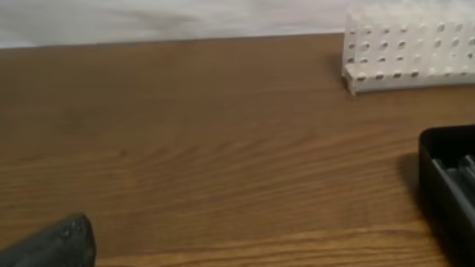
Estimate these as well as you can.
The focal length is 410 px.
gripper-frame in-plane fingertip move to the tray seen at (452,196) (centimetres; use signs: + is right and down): 11.1, 12.8
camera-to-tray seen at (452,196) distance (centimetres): 29.8
